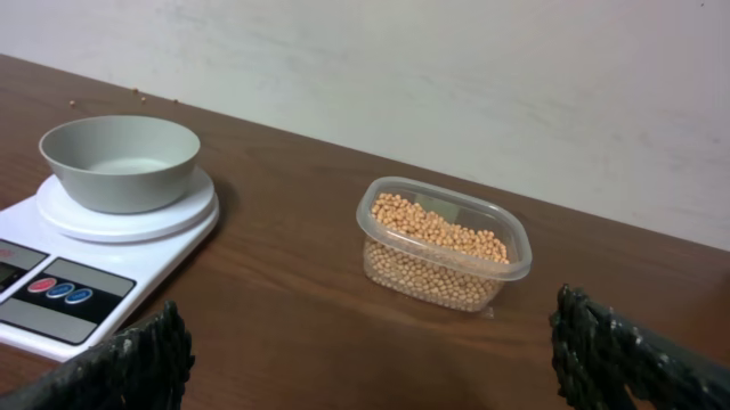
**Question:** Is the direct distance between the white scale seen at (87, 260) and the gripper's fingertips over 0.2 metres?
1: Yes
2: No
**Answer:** 1

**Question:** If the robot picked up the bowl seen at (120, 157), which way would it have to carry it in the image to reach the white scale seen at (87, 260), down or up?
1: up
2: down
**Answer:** 2

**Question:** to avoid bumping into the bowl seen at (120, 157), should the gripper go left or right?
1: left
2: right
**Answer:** 2

